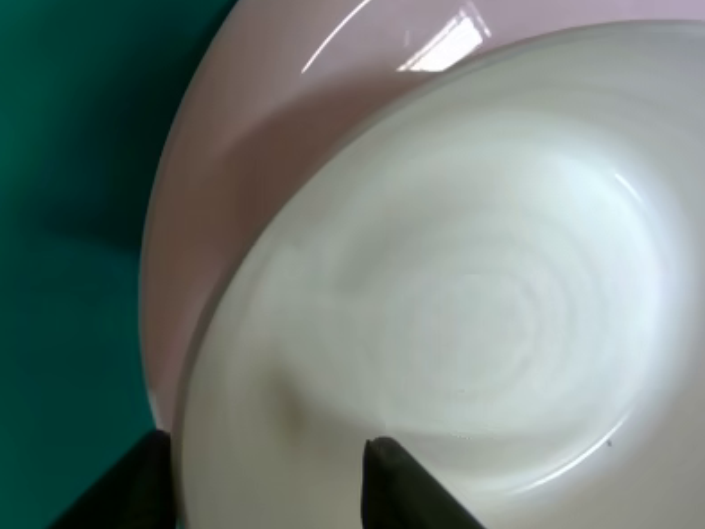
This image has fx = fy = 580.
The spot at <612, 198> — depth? approx. 13.6 centimetres
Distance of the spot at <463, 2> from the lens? approx. 11.9 centimetres
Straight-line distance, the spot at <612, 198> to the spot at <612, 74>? approx. 2.8 centimetres
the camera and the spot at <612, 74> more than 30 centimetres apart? no
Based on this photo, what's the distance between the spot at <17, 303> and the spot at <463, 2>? approx. 11.3 centimetres
